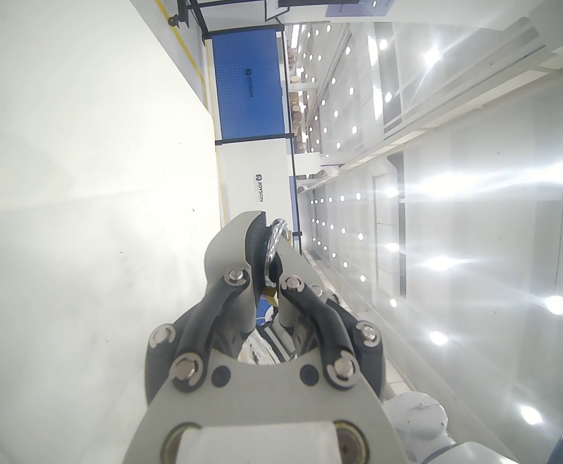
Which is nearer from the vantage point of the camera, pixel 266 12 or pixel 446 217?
pixel 266 12

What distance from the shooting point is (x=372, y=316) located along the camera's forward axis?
5876mm

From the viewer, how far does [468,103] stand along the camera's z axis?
8.519 ft

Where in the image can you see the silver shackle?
(273,246)

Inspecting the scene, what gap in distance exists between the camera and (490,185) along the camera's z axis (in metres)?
2.72

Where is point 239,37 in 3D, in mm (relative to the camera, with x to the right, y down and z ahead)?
(-479, -2768, 2849)

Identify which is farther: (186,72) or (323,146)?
(323,146)

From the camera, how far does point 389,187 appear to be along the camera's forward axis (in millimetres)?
5005

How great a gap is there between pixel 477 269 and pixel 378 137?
3.43m

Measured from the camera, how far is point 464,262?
3.20 meters

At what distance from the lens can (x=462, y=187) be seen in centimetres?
313.2

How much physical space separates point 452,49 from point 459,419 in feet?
19.06

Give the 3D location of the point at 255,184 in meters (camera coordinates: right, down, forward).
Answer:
(-0.260, -0.698, 3.104)

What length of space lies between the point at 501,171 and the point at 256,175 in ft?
10.86

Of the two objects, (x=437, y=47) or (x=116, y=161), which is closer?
(x=116, y=161)

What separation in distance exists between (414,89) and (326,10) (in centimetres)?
218.2

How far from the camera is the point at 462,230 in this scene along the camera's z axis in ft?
10.54

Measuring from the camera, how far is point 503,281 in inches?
103.30
